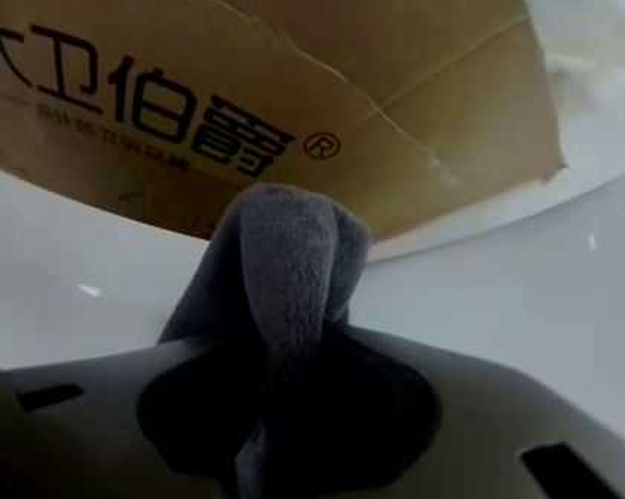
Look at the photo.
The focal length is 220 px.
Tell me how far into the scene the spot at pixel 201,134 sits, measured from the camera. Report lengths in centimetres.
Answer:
16.8 cm
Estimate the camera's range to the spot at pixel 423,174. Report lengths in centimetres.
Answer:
21.6 cm
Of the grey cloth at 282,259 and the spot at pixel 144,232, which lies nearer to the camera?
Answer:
the grey cloth at 282,259
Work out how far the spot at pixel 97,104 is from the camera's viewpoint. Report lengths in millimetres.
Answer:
119 mm
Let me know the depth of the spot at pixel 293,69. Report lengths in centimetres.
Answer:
11.6 cm
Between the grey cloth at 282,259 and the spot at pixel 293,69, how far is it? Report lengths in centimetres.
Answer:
12.2 cm
